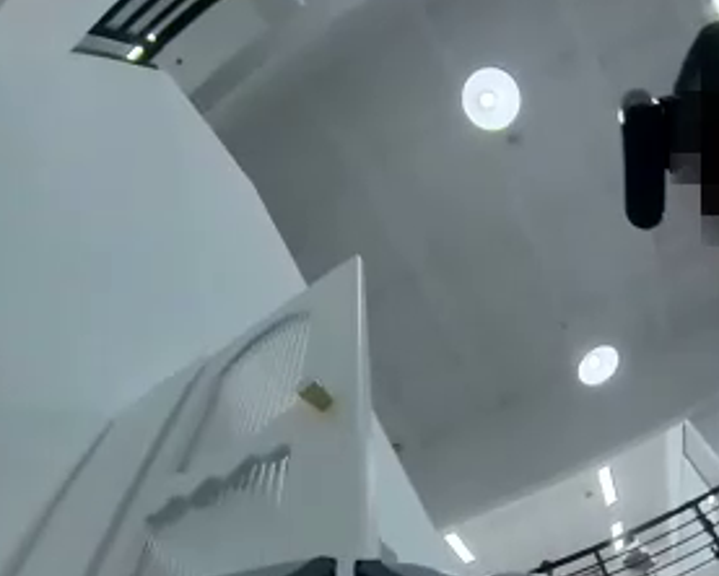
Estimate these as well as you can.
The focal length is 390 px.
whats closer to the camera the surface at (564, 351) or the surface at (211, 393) the surface at (211, 393)
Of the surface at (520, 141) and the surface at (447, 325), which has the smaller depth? the surface at (520, 141)
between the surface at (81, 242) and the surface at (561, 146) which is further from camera the surface at (561, 146)
